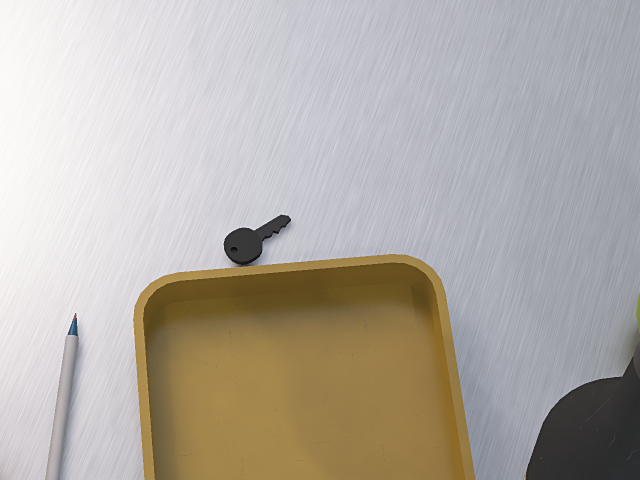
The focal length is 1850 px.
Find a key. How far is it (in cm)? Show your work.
Location: (251, 240)
Opposite edges: (226, 254), (286, 224)
Span in pixels = sqrt((286 - 226)^2 + (254 - 224)^2) = 67 px
Physical span: about 3.8 cm
Distance = focal length * physical span / span in pixels = 1850 * 3.8 / 67 = 104.9 cm
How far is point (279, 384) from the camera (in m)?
0.974
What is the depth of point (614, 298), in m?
1.007
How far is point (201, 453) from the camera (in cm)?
95.4
